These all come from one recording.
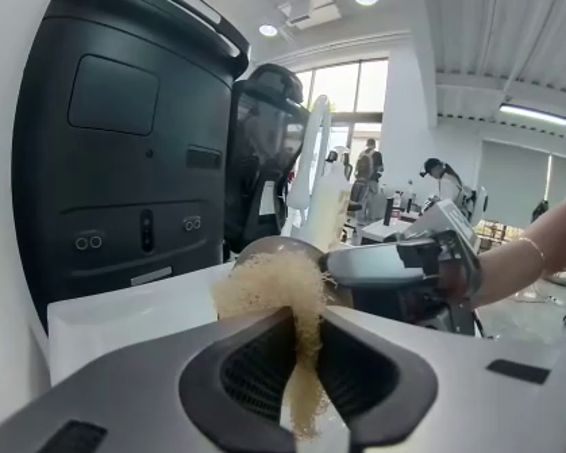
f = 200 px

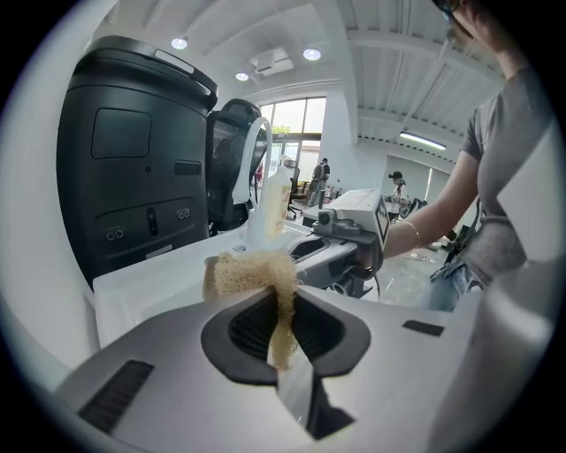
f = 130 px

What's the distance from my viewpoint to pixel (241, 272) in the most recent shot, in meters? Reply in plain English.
The image puts pixel (241, 272) in the most recent shot at a depth of 0.10 m.
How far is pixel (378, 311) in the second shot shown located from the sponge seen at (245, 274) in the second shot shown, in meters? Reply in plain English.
The distance of pixel (378, 311) in the second shot shown from the sponge seen at (245, 274) in the second shot shown is about 0.09 m.
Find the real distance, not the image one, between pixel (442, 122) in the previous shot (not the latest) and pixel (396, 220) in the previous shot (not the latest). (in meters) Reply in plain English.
The distance of pixel (442, 122) in the previous shot (not the latest) from pixel (396, 220) in the previous shot (not the latest) is about 3.62 m.
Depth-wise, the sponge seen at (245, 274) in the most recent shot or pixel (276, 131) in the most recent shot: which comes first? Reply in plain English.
From the camera's viewpoint, the closer of the sponge seen at (245, 274) in the most recent shot and pixel (276, 131) in the most recent shot is the sponge seen at (245, 274) in the most recent shot.
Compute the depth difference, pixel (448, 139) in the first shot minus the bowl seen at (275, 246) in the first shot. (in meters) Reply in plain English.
Depth-wise, pixel (448, 139) in the first shot exceeds the bowl seen at (275, 246) in the first shot by 2.91 m.
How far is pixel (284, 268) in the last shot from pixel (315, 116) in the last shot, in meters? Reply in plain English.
The vector from pixel (284, 268) in the last shot to pixel (315, 116) in the last shot has a length of 5.58 m.
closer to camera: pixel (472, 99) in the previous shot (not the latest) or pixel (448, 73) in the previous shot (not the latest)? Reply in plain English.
Of pixel (472, 99) in the previous shot (not the latest) and pixel (448, 73) in the previous shot (not the latest), the lower depth value goes to pixel (448, 73) in the previous shot (not the latest).
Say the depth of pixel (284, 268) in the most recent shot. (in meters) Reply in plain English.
The distance from the camera to pixel (284, 268) in the most recent shot is 0.09 m.
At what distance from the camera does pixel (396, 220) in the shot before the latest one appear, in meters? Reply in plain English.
The distance from the camera to pixel (396, 220) in the shot before the latest one is 1.26 m.
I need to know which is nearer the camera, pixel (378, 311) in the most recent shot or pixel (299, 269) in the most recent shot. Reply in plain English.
Comparing pixel (378, 311) in the most recent shot with pixel (299, 269) in the most recent shot, the nearer to the camera is pixel (378, 311) in the most recent shot.
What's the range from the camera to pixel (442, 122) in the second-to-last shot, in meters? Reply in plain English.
Along the camera's viewing axis, pixel (442, 122) in the second-to-last shot is 3.06 m out.
